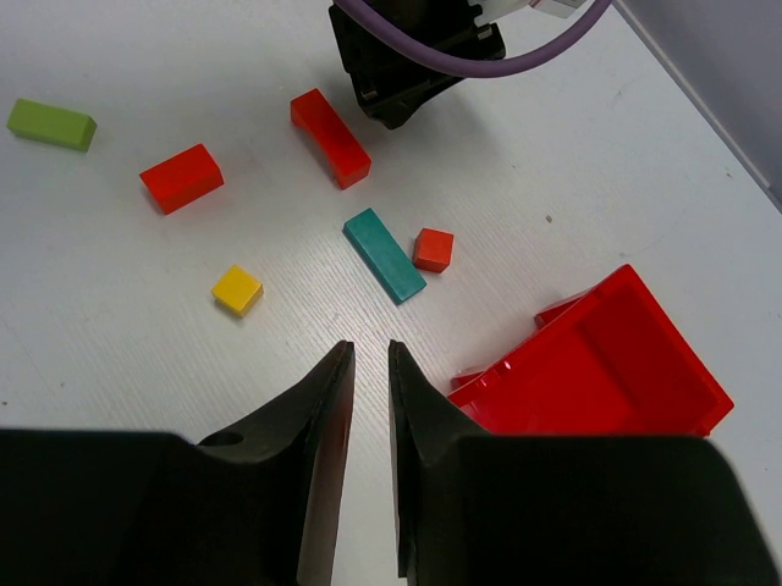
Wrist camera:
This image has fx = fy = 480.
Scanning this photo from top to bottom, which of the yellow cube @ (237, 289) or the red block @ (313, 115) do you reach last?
The yellow cube
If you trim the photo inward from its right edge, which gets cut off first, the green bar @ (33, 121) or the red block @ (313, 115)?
The red block
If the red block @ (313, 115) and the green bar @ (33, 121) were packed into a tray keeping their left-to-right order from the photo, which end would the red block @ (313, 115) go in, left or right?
Right
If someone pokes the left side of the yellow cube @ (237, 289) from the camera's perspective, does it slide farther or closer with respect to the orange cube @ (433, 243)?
Closer
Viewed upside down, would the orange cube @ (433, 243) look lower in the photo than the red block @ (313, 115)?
No
